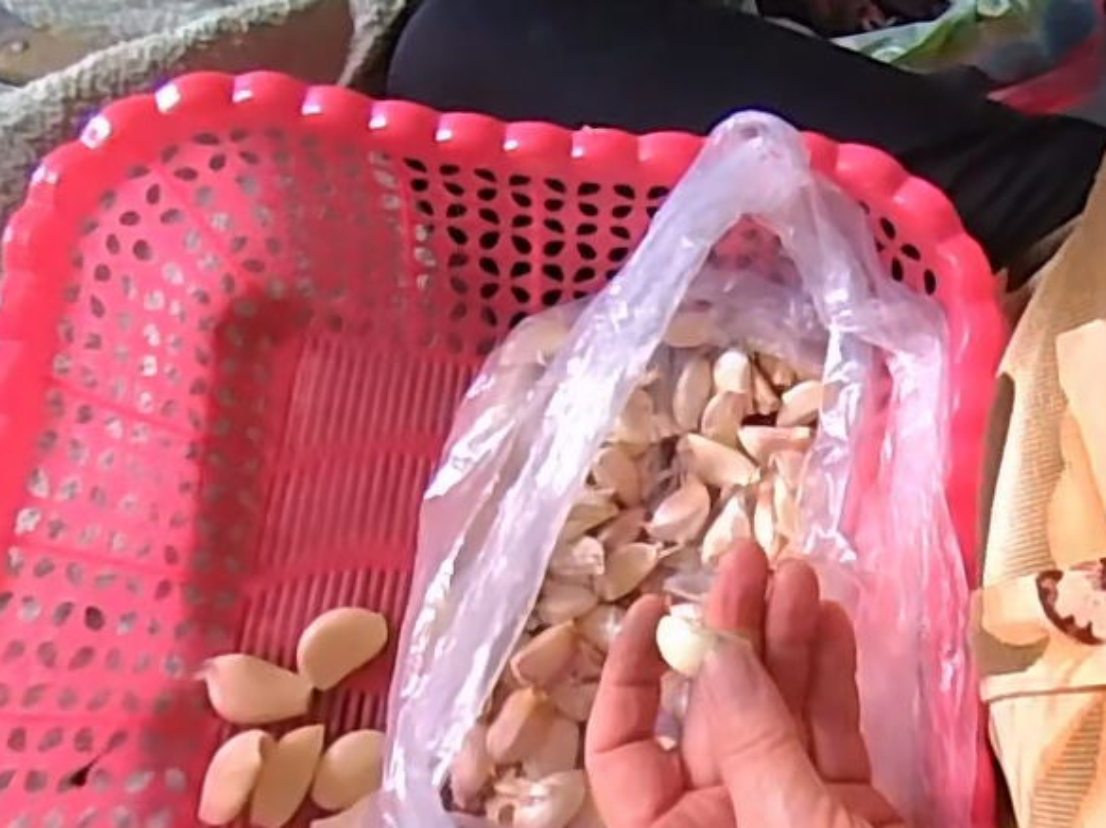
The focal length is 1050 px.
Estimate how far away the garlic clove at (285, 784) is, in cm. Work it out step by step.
Edges: (303, 725), (267, 827)
Actual span: about 3.7 cm
Span in the image = sqrt((303 - 267)^2 + (827 - 725)^2) = 108 px
Depth = focal length * actual span / span in the image = 1050 * 3.7 / 108 = 36.0 cm
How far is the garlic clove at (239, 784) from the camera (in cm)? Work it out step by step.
Edges: (252, 729), (212, 827)
Actual span: about 3.4 cm
Span in the image = sqrt((252 - 212)^2 + (827 - 729)^2) = 106 px
Depth = focal length * actual span / span in the image = 1050 * 3.4 / 106 = 33.7 cm
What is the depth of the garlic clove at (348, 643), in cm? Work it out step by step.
Edges: (299, 674), (382, 614)
Actual span: about 3.5 cm
Span in the image = sqrt((382 - 299)^2 + (674 - 614)^2) = 102 px
Depth = focal length * actual span / span in the image = 1050 * 3.5 / 102 = 36.0 cm
